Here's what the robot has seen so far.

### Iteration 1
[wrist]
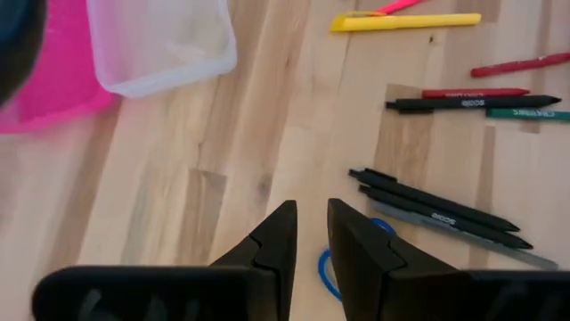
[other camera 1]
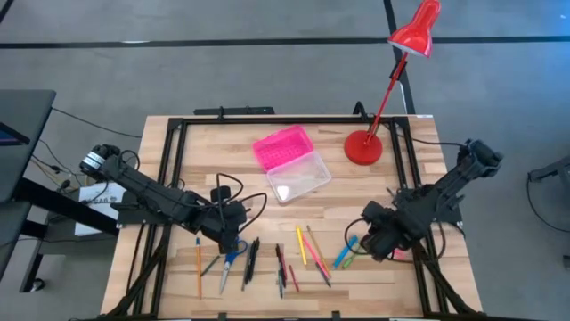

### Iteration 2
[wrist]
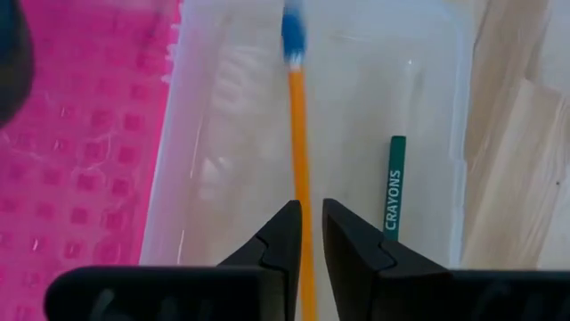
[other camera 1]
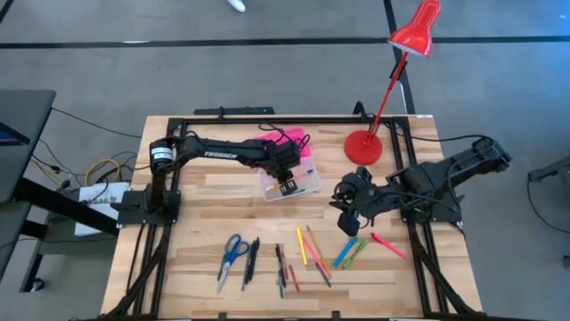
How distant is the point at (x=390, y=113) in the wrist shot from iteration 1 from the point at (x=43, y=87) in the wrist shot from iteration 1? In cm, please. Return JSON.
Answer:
{"result_cm": 36.7}
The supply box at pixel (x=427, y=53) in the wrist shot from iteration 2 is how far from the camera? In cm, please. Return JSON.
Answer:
{"result_cm": 16.4}
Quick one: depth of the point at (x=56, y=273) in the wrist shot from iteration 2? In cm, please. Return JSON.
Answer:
{"result_cm": 14.1}
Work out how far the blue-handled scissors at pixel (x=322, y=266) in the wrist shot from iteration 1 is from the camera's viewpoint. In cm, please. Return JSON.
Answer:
{"result_cm": 25.0}
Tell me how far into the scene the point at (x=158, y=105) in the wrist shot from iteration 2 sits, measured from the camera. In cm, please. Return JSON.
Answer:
{"result_cm": 15.1}
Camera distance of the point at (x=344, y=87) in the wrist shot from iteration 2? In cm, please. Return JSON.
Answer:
{"result_cm": 15.8}
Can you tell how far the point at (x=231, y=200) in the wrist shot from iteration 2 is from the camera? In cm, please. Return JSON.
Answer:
{"result_cm": 14.9}
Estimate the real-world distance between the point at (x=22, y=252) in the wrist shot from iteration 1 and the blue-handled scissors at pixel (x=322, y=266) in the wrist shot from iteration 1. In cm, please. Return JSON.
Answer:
{"result_cm": 30.1}
